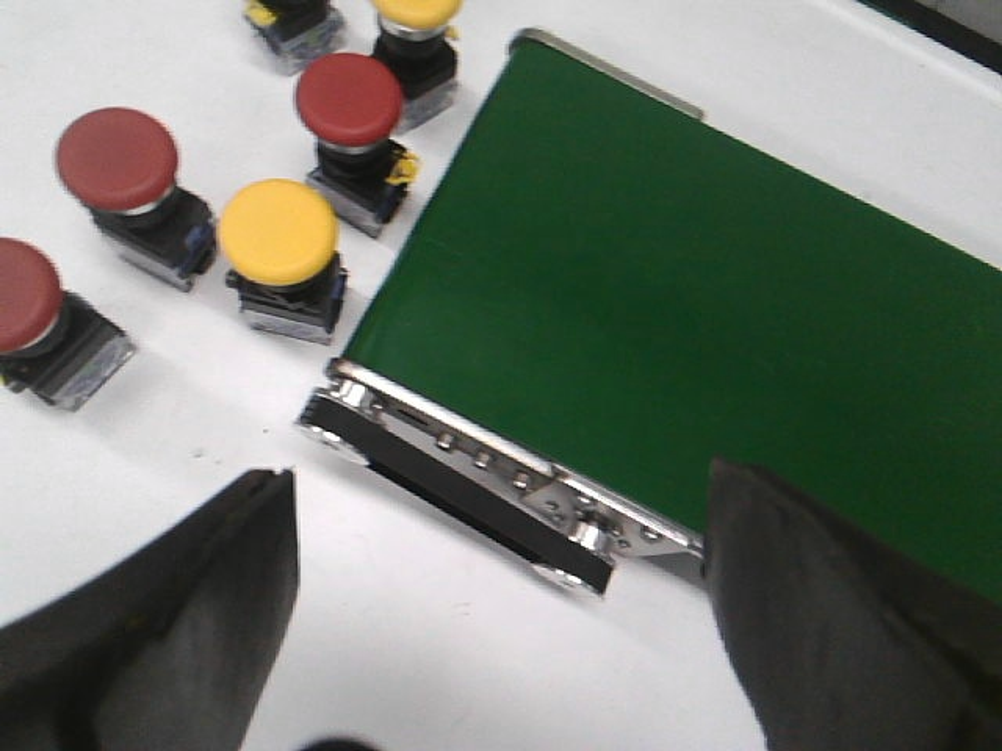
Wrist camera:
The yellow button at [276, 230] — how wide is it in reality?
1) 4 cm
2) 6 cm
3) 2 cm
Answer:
1)
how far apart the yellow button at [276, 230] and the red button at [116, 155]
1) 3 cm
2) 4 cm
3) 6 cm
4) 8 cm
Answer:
3)
